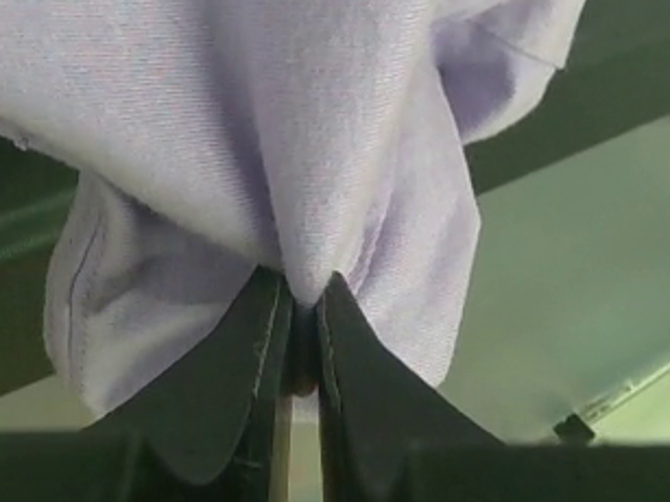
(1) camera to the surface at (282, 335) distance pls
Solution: 11.0 cm
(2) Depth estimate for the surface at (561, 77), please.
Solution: 33.2 cm
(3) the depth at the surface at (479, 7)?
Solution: 21.3 cm
